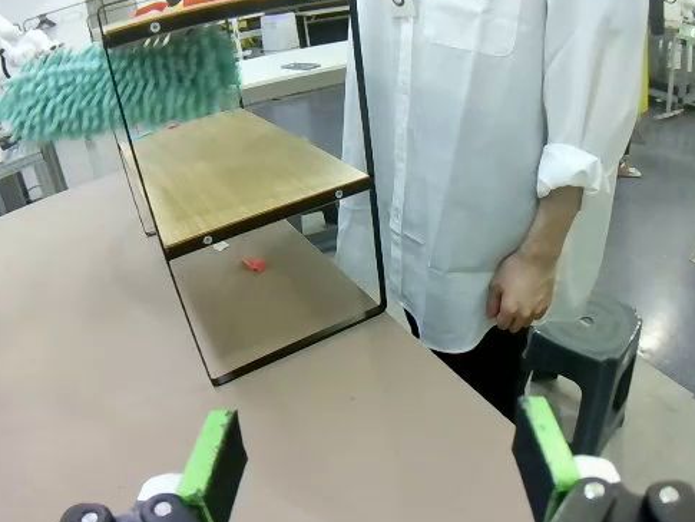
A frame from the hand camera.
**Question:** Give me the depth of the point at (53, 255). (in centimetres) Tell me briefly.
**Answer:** Close to 79 cm.

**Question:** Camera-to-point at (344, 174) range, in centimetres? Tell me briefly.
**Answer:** Approximately 50 cm.

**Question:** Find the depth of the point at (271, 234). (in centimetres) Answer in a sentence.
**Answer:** The point at (271, 234) sits about 76 cm away.

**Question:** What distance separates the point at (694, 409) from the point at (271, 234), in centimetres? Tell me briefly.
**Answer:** About 134 cm.

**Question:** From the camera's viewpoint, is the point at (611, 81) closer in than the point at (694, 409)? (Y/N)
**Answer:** Y.

